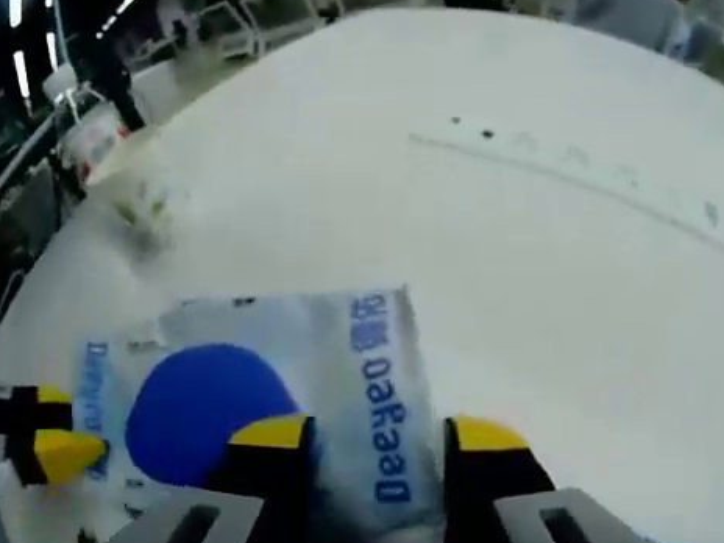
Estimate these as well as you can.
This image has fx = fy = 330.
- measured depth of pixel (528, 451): 7.9 centimeters
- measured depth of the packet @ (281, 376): 14.1 centimeters
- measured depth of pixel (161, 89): 146.5 centimeters
